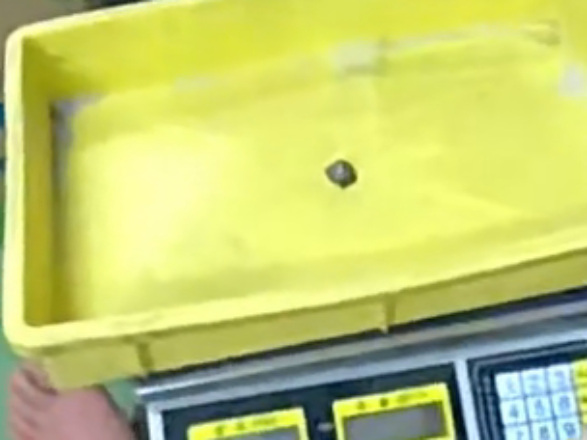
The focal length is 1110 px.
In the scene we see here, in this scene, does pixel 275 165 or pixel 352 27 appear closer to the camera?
pixel 275 165

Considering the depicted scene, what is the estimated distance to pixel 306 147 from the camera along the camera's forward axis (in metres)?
0.651

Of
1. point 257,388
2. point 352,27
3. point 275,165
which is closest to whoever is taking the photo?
point 257,388

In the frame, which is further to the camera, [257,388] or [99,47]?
[99,47]

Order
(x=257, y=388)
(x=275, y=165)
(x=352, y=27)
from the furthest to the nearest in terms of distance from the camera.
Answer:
(x=352, y=27) → (x=275, y=165) → (x=257, y=388)

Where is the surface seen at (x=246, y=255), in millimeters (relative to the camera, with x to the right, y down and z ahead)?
(-26, 19, 608)

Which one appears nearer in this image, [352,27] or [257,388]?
[257,388]

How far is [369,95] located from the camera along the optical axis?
683 mm

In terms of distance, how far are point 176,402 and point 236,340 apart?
0.172ft

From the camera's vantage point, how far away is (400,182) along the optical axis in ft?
2.083

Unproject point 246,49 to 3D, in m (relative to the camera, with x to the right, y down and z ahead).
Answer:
(-0.030, -0.110, 0.710)

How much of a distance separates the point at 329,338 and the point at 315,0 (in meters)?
0.248

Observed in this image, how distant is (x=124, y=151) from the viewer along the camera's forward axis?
664mm

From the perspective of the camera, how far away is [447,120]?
0.658m

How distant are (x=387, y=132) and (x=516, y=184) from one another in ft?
0.273

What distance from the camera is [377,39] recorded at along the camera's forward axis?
2.359 ft

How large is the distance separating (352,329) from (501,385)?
0.311ft

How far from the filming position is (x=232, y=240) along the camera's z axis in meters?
0.614

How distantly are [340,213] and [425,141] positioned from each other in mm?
71

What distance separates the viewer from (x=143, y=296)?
1.947 feet

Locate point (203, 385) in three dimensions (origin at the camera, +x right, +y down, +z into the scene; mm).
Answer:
(-46, 84, 575)

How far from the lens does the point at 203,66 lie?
709 millimetres

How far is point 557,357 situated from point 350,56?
0.244 m
